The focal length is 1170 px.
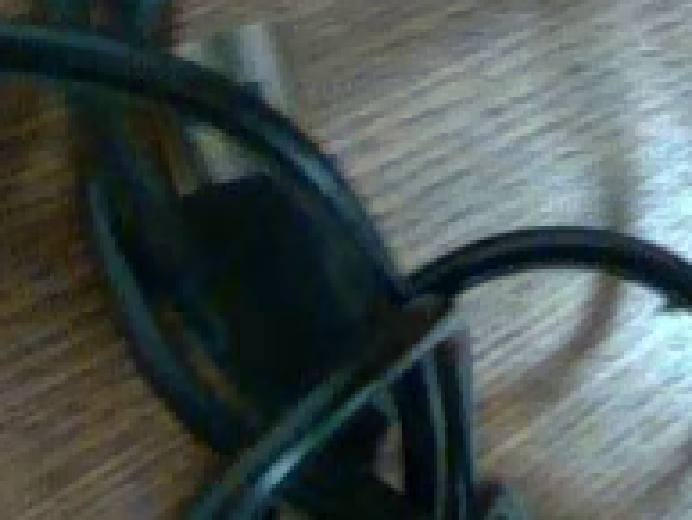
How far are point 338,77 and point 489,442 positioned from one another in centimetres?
4.6

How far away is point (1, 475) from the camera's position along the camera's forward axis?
0.118m

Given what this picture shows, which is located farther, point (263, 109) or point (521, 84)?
point (521, 84)

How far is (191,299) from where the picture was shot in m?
0.114

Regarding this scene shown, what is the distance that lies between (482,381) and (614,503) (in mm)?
27

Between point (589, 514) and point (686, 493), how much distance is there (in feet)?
0.050

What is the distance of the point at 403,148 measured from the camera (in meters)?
0.126

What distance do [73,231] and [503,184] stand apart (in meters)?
0.045

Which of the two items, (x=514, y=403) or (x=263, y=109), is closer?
(x=263, y=109)

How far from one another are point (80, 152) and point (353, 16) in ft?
0.097

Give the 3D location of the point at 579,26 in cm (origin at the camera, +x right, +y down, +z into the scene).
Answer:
(2.7, -2.7, 13.1)

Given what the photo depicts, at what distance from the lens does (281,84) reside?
12.1 centimetres

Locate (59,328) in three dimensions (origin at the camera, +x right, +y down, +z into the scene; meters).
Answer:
(-0.025, 0.006, 0.118)

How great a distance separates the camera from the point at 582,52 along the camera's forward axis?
132mm

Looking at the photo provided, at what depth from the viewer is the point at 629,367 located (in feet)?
0.468

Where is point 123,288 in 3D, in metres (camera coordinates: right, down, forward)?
(-0.019, 0.002, 0.115)

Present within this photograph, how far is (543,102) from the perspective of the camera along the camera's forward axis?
132mm

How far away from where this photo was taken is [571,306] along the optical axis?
0.452ft

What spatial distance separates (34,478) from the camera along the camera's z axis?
0.391 feet
